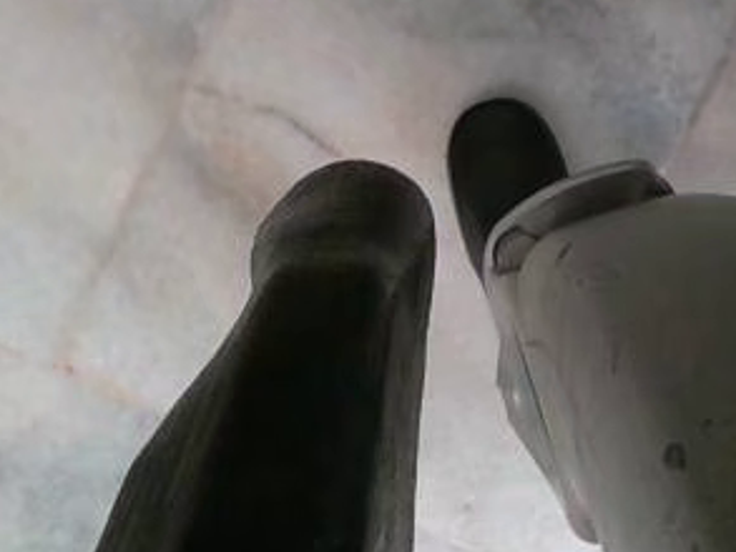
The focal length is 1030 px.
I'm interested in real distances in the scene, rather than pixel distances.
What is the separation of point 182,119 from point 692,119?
29.4cm

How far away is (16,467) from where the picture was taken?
663 mm

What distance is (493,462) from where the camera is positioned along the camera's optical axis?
0.624m

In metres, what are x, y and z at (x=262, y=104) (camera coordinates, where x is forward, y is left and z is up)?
(0.595, 0.059, 0.099)

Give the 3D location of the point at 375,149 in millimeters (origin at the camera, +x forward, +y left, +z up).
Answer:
(591, -5, 73)

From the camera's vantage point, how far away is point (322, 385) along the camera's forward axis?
0.069m

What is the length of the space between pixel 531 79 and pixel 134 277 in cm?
25.9

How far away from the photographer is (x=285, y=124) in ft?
1.953

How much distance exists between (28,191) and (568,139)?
31.5 cm

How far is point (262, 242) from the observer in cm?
8.9

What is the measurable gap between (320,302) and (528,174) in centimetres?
48.0

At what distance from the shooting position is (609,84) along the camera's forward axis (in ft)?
1.858

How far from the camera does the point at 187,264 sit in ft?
2.036

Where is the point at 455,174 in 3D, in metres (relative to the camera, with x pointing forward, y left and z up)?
(0.574, -0.050, 0.057)

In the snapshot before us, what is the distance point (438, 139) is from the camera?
0.585 metres

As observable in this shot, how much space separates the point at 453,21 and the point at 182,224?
0.197m

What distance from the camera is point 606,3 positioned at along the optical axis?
55.7 cm
